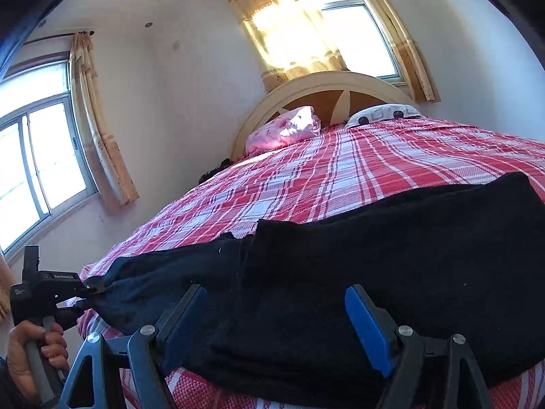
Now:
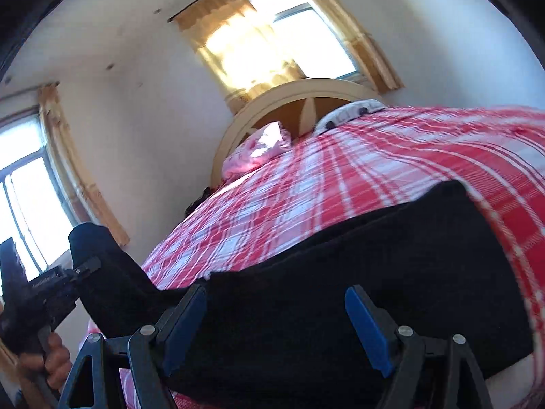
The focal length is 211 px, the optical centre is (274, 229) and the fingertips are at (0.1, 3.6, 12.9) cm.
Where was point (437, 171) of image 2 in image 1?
[493, 171]
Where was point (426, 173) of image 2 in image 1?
[483, 170]
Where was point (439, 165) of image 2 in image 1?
[493, 167]
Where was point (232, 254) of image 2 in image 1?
[263, 216]
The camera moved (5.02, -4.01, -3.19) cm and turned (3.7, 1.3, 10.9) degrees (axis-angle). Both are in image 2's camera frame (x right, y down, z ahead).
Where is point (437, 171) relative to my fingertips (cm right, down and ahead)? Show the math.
In image 1: (493, 171)
Lens distortion: too large to triangulate
Depth ≈ 17.7 cm
Right of the camera ≈ 18.4 cm
Down from the camera ≈ -6.4 cm
From the fingertips = (right, down, depth) − fingertips = (18.4, -6.4, 17.7) − (0.1, 3.6, 12.9) = (18.3, -10.0, 4.8) cm
Is that point where the fingertips would close? no
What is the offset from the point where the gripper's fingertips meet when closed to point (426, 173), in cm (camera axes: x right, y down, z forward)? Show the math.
In image 1: (483, 170)
Lens distortion: too large to triangulate
Depth ≈ 18.9 cm
Right of the camera ≈ 17.5 cm
Down from the camera ≈ -6.4 cm
From the fingertips = (right, down, depth) − fingertips = (17.5, -6.4, 18.9) − (0.1, 3.6, 12.9) = (17.4, -10.0, 6.0) cm
Is that point where the fingertips would close? no
